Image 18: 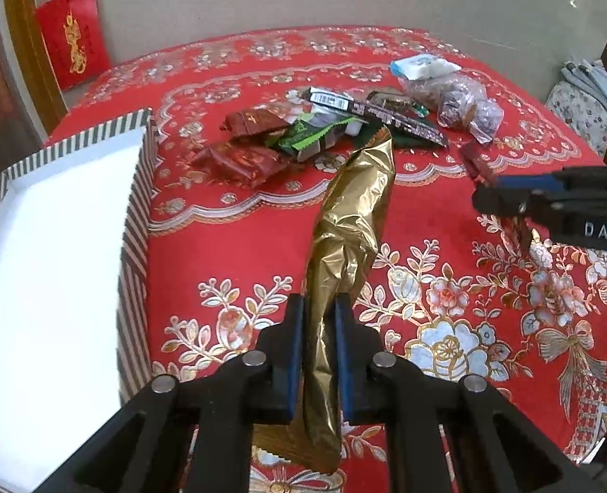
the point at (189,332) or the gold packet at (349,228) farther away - the point at (189,332)
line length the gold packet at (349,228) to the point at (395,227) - 8 cm
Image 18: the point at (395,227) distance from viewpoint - 20 cm
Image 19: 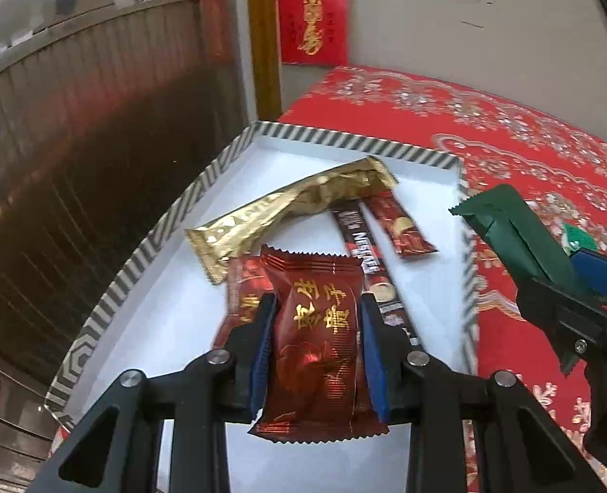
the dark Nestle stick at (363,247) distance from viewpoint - 21 cm
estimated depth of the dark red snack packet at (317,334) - 10 cm
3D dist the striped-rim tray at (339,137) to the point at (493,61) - 52 cm
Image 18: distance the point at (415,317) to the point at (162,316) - 15 cm
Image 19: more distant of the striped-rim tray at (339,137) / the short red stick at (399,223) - the striped-rim tray
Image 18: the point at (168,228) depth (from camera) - 20 cm
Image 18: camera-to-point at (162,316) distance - 16 cm
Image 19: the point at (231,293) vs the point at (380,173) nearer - the point at (231,293)
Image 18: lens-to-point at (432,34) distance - 57 cm
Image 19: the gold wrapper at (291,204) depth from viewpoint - 22 cm
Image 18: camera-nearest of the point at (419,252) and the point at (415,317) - the point at (415,317)
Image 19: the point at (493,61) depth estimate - 46 cm
